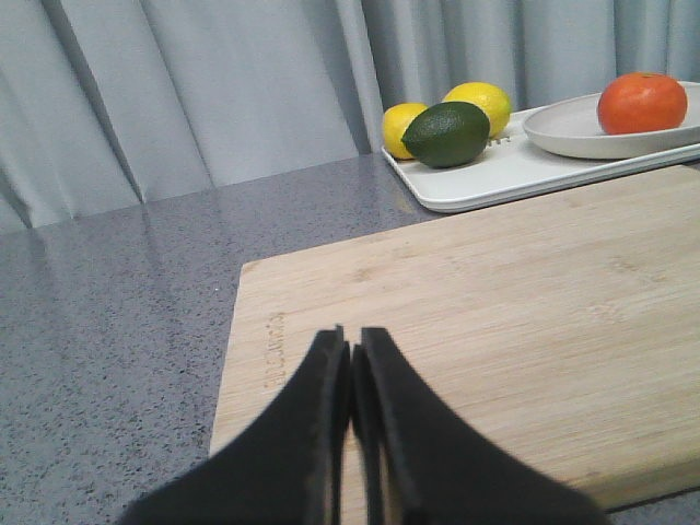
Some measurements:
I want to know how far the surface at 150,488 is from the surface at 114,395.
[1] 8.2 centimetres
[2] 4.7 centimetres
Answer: 1
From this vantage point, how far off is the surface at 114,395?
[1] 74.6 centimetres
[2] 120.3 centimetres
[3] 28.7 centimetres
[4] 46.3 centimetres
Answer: 3
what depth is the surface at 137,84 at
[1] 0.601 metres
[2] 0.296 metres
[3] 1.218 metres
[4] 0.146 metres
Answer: 1
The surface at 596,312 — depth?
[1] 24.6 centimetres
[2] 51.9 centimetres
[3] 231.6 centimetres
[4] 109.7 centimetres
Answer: 1
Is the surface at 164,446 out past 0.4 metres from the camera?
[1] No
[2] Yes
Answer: 1
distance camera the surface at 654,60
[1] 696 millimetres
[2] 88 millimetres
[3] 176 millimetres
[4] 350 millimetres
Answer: 1
